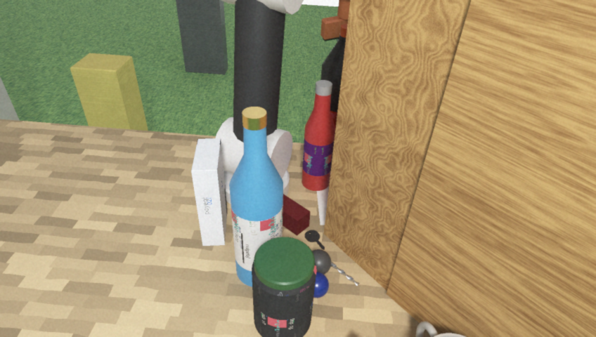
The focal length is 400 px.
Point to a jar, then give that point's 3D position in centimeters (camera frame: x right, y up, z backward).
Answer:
(283,287), at (-1.8, -14.6, -49.3)

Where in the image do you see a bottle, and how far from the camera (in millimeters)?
(319, 140), 766 millimeters

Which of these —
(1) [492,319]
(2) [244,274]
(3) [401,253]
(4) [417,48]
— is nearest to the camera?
(4) [417,48]

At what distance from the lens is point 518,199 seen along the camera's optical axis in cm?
40.7

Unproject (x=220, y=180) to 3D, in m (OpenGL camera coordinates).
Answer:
(-0.128, -0.020, -0.660)

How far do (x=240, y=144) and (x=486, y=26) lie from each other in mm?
470

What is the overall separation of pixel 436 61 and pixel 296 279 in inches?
11.81

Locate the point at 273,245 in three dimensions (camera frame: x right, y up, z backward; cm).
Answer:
(-3.3, -10.3, -53.7)

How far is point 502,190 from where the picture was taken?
417mm

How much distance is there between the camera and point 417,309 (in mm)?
596

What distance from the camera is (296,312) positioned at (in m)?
0.53

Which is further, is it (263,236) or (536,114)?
(263,236)

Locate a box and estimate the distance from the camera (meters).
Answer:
(210,191), 0.637 meters

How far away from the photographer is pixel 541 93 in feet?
1.16

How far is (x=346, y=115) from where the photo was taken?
0.58 m

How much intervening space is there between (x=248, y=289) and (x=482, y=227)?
0.37 metres

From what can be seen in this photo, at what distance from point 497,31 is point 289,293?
365mm

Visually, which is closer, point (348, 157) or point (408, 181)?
point (408, 181)

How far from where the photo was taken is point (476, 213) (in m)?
0.45

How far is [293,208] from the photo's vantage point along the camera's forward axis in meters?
0.74
